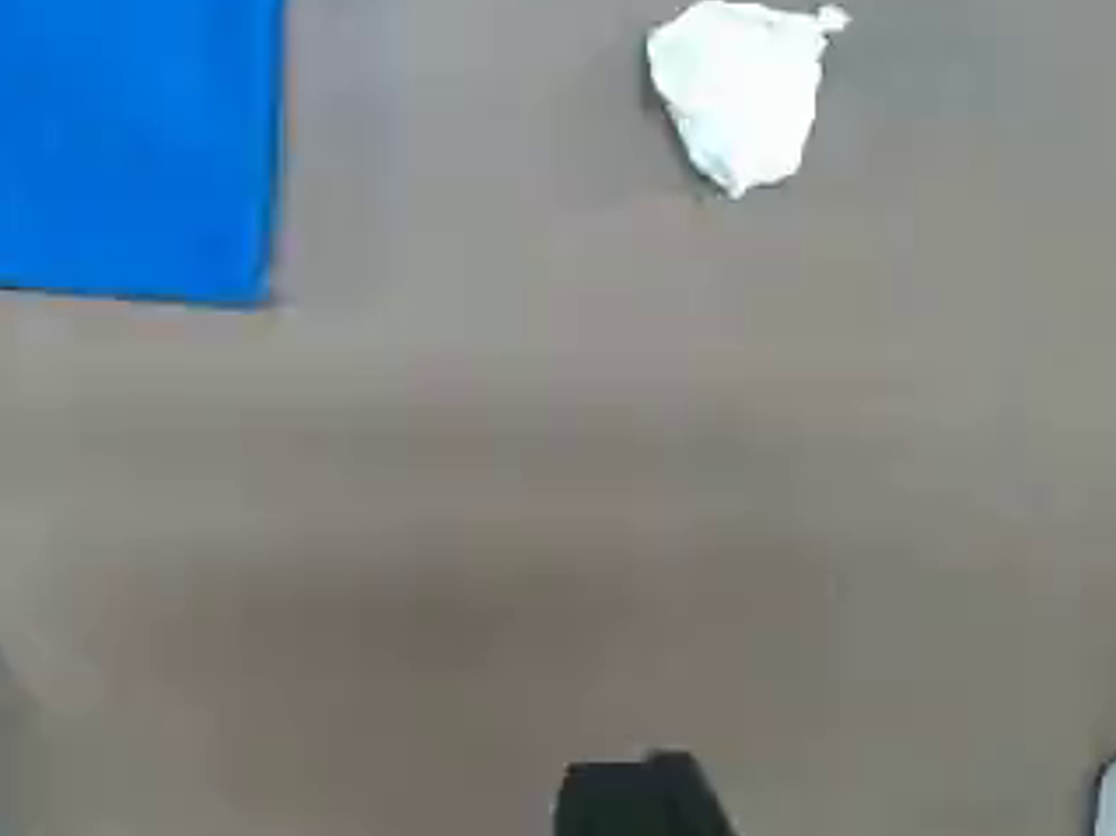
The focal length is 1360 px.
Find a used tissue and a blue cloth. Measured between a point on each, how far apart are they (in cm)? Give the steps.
Used tissue: at (743, 92), depth ≈ 54.9 cm
Blue cloth: at (61, 54), depth ≈ 54.7 cm
Difference across the image ≈ 27.7 cm
Depth difference = 54.9 − 54.7 = 0.2 cm
Total distance = √(difference across the image² + depth difference²) = √(27.7² + 0.2²) = 27.7 cm
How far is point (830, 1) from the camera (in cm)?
58.0
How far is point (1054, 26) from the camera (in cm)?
58.2
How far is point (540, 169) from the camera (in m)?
0.589
